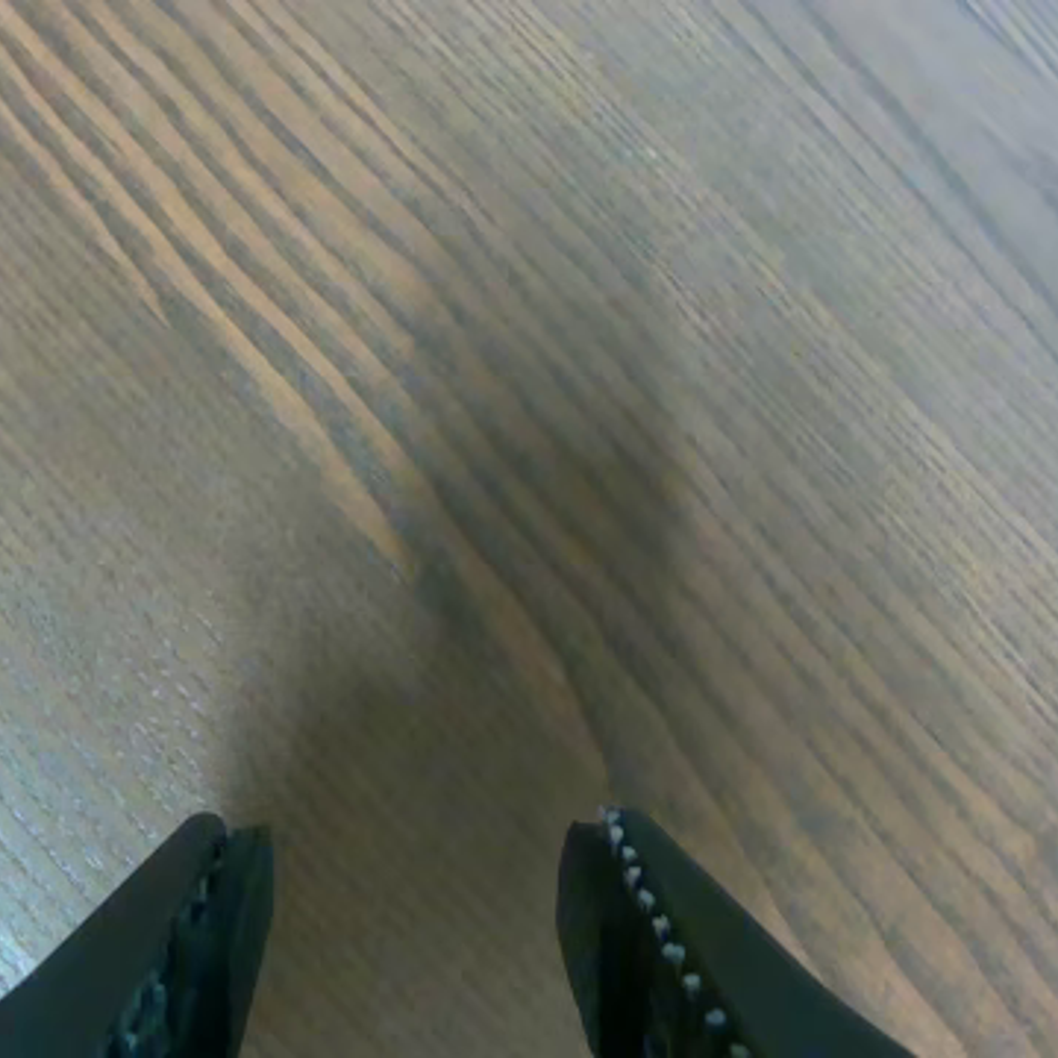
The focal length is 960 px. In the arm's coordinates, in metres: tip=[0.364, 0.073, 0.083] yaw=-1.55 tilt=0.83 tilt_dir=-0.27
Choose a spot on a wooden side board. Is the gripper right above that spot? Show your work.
Wooden side board: pixel (392, 424)
Where the gripper would land: (265, 860)
Gap right in the image ≈ 0.022 m
Gap up in the image ≈ 0.093 m
Image right, in the arm's axes = (cos(yaw), sin(yaw)) = (cos(-1.55), sin(-1.55)) = (0.021, -1.000)
Image up, in the arm's axes = (-sin(yaw), cos(yaw)) = (1.000, 0.021)
Move = gap right · image right + gap up · image up = 0.022 · (0.021, -1.000) + 0.093 · (1.000, 0.021) = (0.093, -0.020) m
New position = tip + move = (0.364, 0.073) + (0.093, -0.020) = (0.457, 0.053) m
Length of the move = √(0.093² + (-0.020)²) = 0.095 m
Lined up (within 0.02 m)? 0.095 ≥ 0.02, so no
